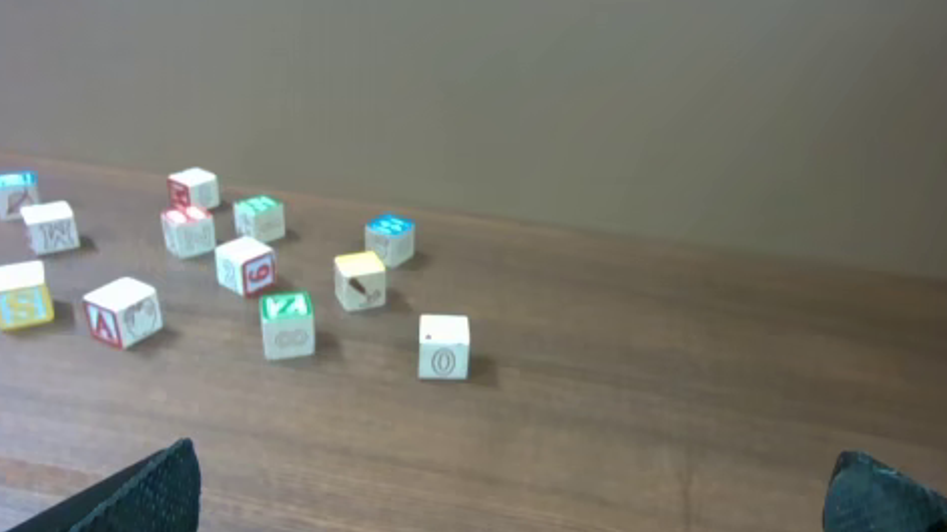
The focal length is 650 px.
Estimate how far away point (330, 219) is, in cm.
59.8
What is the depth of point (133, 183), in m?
0.633
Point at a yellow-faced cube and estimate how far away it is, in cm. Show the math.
Location: (19, 280)
Edge pixels: (12, 265), (26, 326)
Span in the image = √((26 - 12)² + (326 - 265)²) = 63 px
Physical span ≈ 4.0 cm
Depth = focal length · physical span / span in the image = 650 · 4.0 / 63 = 41.3 cm
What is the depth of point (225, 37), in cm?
59.7
